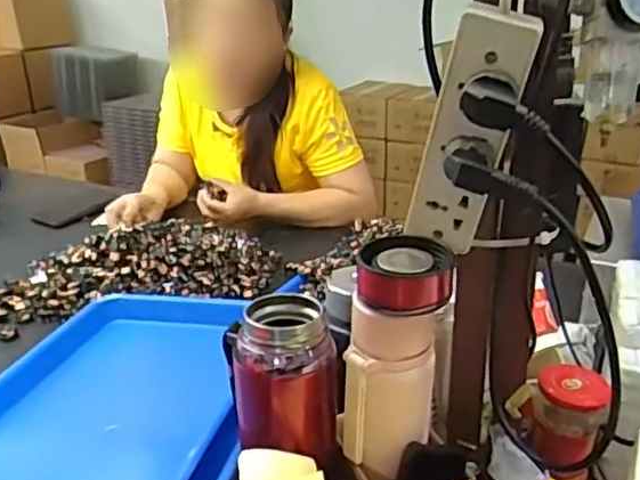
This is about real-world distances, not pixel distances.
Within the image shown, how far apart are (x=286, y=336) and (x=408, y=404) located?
0.11 m

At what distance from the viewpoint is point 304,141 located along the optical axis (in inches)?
52.51

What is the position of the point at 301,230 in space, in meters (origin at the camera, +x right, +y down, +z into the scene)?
(-0.035, -0.017, 1.372)

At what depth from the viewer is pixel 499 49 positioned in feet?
1.41

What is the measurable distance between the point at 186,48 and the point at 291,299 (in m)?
0.96

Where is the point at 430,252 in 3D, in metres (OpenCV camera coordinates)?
(0.080, 0.009, 0.482)

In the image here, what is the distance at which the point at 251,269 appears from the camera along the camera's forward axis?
109.2 cm

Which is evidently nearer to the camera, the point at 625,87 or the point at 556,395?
the point at 625,87

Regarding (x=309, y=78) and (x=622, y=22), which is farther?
(x=309, y=78)

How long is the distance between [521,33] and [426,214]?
14.4 centimetres

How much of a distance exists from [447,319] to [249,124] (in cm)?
84.9

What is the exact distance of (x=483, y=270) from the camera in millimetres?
542

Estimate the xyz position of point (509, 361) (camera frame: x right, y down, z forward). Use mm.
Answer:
(160, 103, 558)

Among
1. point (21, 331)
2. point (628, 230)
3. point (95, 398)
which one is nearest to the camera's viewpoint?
point (95, 398)

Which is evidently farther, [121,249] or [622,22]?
[121,249]

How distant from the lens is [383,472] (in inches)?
21.30

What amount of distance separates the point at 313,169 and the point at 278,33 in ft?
0.87

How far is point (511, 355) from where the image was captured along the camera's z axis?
21.85 inches

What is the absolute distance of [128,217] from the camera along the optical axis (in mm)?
1269

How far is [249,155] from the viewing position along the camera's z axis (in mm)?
1370

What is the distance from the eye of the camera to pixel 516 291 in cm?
53.2

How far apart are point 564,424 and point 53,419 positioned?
47.8cm

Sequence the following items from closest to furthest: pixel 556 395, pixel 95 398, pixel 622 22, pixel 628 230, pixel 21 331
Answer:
pixel 622 22 < pixel 556 395 < pixel 95 398 < pixel 628 230 < pixel 21 331
